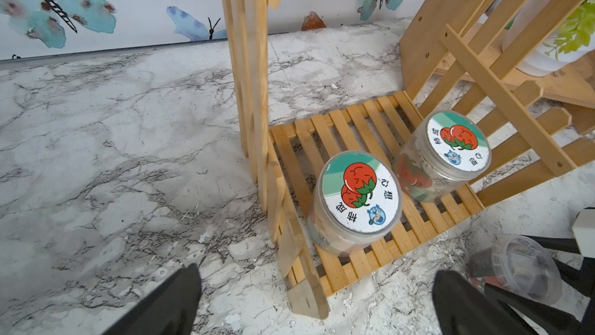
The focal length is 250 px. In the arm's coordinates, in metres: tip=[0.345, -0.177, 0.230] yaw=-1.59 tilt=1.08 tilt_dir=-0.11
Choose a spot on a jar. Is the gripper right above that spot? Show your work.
Jar: pixel (445, 156)
Going straight down, the gripper lands at: (280, 309)
Offset right in the picture ≈ 0.162 m
Offset up in the picture ≈ 0.127 m
Picture right, in the arm's axes = (cos(yaw), sin(yaw)) = (cos(-1.59), sin(-1.59)) = (-0.019, -1.000)
Picture up, in the arm's axes = (-sin(yaw), cos(yaw)) = (1.000, -0.019)
Move = offset right * picture right + offset up * picture up = 0.162 * (-0.019, -1.000) + 0.127 * (1.000, -0.019) = (0.124, -0.164) m
Goal = tip + move = (0.345, -0.177) + (0.124, -0.164) = (0.469, -0.341) m
Distance to move = sqrt(0.124^2 + (-0.164)^2) = 0.206 m
Lined up (within 0.02 m)? 0.206 >= 0.02, so no
